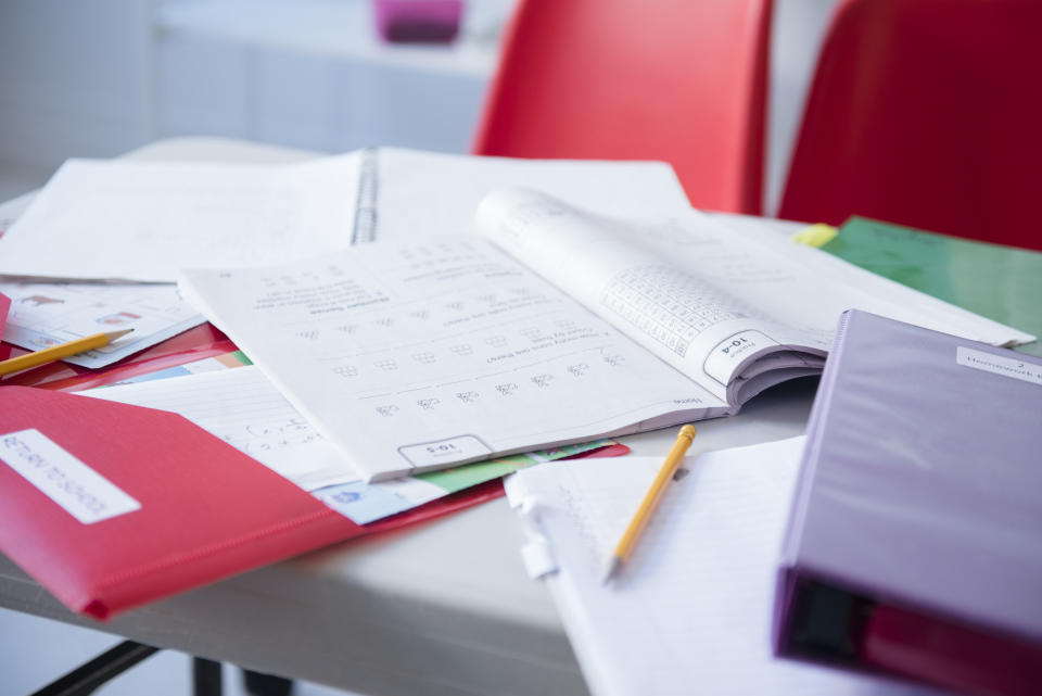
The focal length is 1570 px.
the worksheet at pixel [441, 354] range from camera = 80.3 centimetres.
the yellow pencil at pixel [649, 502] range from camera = 68.6 centimetres.
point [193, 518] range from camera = 65.2 centimetres.
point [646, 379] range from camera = 80.1 centimetres.
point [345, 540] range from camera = 67.0 centimetres.
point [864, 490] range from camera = 62.0 centimetres.
